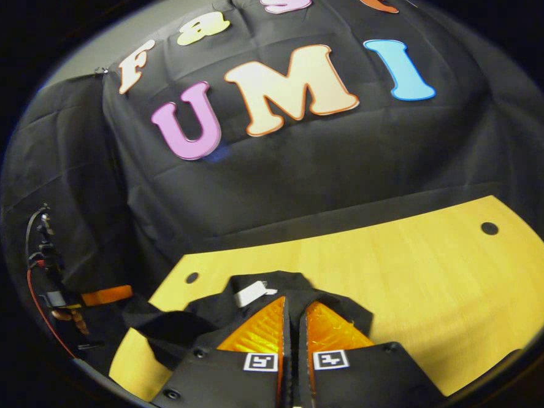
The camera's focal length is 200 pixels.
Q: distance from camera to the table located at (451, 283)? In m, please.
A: 0.222
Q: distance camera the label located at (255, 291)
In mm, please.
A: 413
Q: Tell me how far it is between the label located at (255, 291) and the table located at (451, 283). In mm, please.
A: 411
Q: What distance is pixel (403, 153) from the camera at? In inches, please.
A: 20.7
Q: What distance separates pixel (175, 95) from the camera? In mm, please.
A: 595
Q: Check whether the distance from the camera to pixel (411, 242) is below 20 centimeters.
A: No
